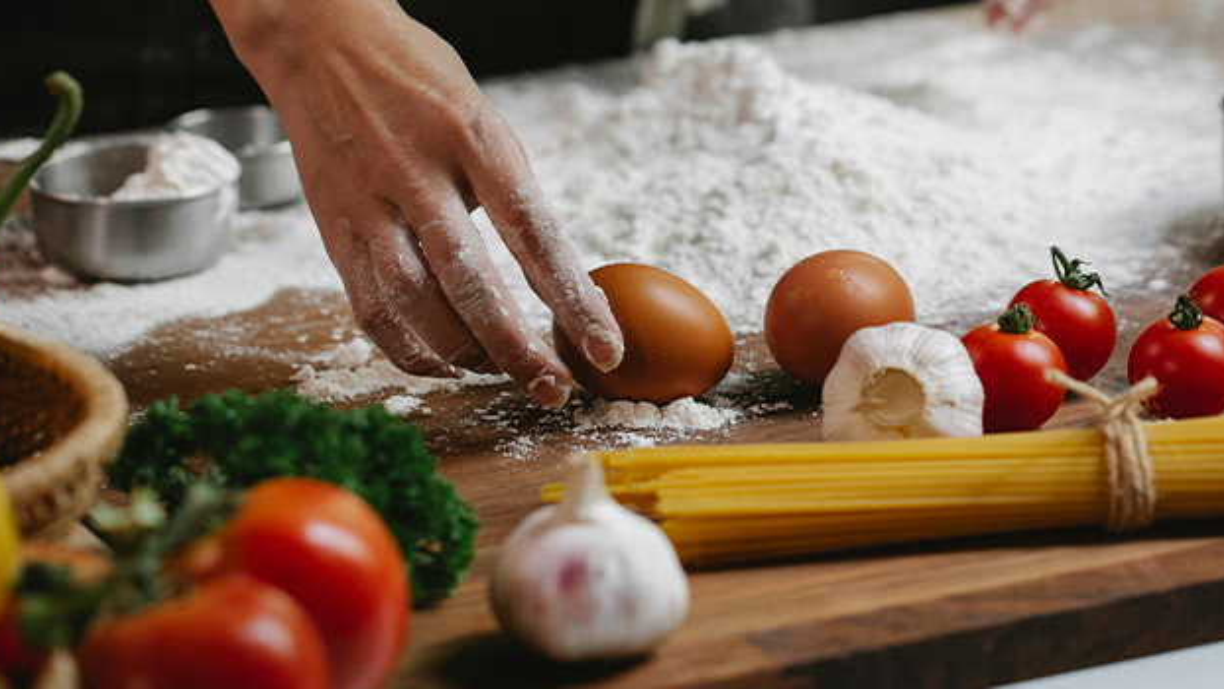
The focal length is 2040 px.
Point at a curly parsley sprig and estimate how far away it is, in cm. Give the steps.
Pixel: (307, 451)
Edge pixels: (134, 424), (477, 518)
Apparent size = sqrt((477 - 134)^2 + (518 - 424)^2) = 356 px
True size ≈ 10.0 cm
Depth = focal length * true size / apparent size = 2040 * 10.0 / 356 = 57.3 cm
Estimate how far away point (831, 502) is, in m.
0.609
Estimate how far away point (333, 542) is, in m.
0.486
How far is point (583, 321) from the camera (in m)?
0.717
